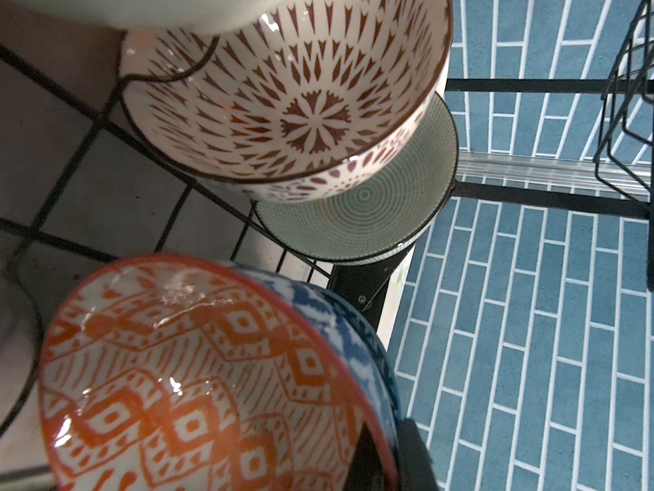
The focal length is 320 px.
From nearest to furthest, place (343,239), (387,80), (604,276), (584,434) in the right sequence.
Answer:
(387,80)
(343,239)
(584,434)
(604,276)

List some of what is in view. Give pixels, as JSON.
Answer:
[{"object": "orange-patterned bowl", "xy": [196, 397]}]

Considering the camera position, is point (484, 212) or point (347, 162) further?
point (484, 212)

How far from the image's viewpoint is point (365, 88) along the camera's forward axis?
0.152m

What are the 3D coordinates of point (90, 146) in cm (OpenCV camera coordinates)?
(-8.5, -3.4, 13.6)

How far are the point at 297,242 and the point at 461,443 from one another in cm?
46.8

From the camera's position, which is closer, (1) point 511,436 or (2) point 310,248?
(2) point 310,248

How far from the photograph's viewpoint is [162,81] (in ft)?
0.446

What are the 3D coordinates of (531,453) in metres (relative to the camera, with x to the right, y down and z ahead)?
(0.298, 0.284, 0.422)

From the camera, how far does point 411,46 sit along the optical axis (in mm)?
128

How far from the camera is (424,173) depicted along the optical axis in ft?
0.539

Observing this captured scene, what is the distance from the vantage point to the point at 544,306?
0.484 m

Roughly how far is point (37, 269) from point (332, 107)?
4.96 inches

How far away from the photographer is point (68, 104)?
128 millimetres

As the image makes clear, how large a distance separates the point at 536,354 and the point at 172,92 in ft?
1.824

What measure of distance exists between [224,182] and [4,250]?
0.248 feet

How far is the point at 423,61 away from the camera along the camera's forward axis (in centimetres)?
11.9

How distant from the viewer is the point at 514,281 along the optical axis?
1.707 feet
